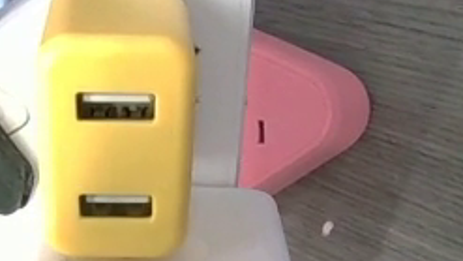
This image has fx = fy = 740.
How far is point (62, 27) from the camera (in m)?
0.119
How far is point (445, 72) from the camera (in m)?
0.228
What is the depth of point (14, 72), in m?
0.159
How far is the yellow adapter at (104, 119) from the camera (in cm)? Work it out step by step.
Physical size ≈ 2.5 cm
Endpoints: (40, 119), (194, 119)
Apparent size = 194 - 40 = 154 px
Distance from the camera = focal length · physical size / apparent size = 740 · 2.5 / 154 = 12.0 cm
